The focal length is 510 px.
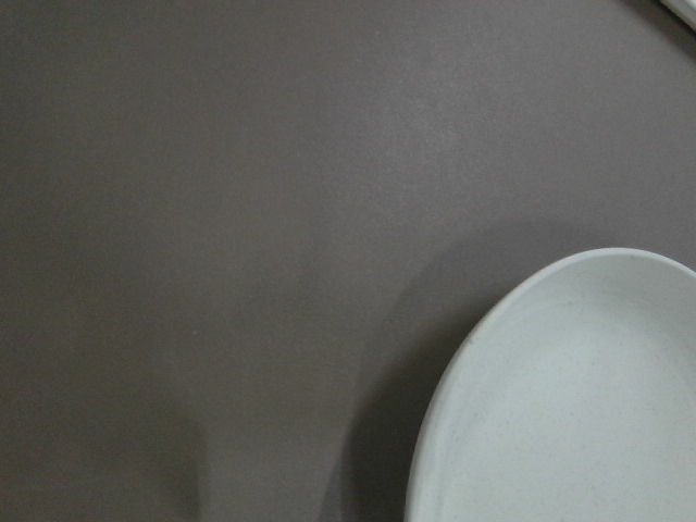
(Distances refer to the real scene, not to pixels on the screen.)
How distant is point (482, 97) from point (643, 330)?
0.403 ft

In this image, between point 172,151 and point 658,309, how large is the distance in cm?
20.6

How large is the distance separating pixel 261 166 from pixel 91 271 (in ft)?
0.208

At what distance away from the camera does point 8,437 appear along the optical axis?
0.449 ft

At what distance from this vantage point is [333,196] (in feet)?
0.600

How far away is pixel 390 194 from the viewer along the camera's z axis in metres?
0.192

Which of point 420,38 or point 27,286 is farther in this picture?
point 420,38

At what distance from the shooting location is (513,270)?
0.208 metres

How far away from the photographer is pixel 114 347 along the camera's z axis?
0.150 meters

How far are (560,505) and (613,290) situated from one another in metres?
0.088

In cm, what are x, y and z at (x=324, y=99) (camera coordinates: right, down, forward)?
(-0.9, -6.1, 18.7)

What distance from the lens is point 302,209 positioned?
7.00 inches

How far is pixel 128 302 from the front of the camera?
153mm

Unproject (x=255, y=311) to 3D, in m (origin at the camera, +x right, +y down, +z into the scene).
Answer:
(-0.031, 0.016, 0.166)

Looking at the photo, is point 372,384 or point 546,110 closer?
point 372,384

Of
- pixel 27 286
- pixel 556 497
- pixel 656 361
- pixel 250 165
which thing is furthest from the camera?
pixel 656 361

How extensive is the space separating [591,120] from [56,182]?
8.79 inches

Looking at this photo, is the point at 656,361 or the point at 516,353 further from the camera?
the point at 656,361

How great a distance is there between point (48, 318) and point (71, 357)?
13 mm

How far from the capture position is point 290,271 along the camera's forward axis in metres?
0.173

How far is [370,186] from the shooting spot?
189 mm

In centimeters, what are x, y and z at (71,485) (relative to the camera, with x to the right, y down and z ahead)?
(-7.7, 6.2, 14.1)

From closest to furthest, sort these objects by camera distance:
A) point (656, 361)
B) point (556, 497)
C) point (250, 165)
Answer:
1. point (250, 165)
2. point (556, 497)
3. point (656, 361)
